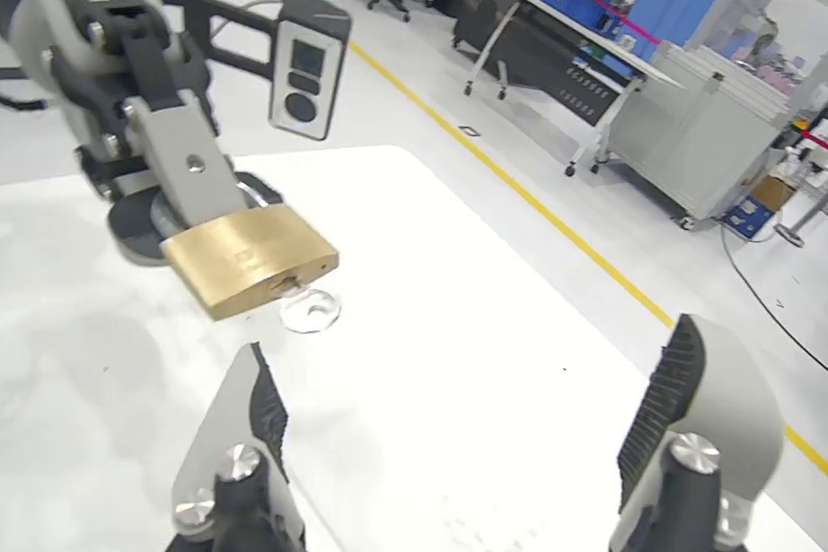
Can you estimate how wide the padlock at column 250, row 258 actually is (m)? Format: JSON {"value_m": 0.049}
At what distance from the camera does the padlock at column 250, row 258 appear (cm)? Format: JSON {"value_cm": 14.1}
